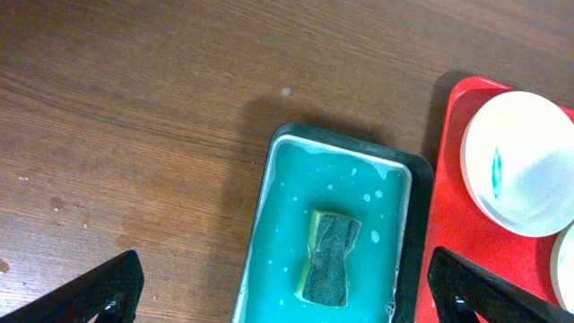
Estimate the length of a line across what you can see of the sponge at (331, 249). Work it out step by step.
Physical span: about 9.5 cm
Opposite edges: (321, 304), (338, 213)
Span in pixels = sqrt((338 - 321)^2 + (304 - 213)^2) = 93 px
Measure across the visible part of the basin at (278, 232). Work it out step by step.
Physical span: about 19.2 cm
Opposite edges: (254, 220), (422, 257)
Span in pixels = sqrt((422 - 254)^2 + (257 - 220)^2) = 172 px
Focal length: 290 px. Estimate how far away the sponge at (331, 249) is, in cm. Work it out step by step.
Distance from the camera = focal length * physical span / span in pixels = 290 * 9.5 / 93 = 29.6 cm
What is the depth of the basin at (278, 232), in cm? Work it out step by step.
Distance from the camera = focal length * physical span / span in pixels = 290 * 19.2 / 172 = 32.4 cm
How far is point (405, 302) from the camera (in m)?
0.32
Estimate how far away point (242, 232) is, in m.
0.32
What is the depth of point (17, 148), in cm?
28.5
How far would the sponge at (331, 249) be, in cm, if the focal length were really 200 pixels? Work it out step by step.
Distance from the camera = focal length * physical span / span in pixels = 200 * 9.5 / 93 = 20.4 cm
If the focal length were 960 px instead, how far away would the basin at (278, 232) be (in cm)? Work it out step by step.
Distance from the camera = focal length * physical span / span in pixels = 960 * 19.2 / 172 = 107.2 cm
